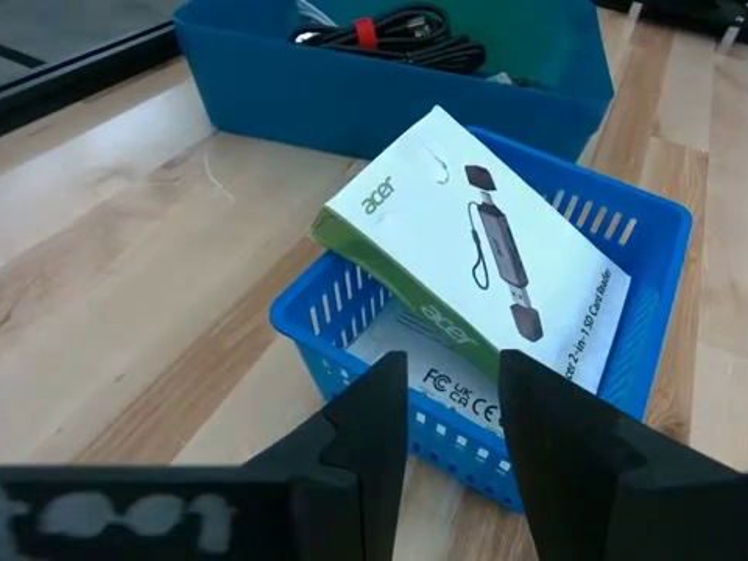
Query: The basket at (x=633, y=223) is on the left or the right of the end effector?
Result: Going by the photo, right.
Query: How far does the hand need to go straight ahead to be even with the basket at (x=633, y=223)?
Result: Close to 0.13 m.
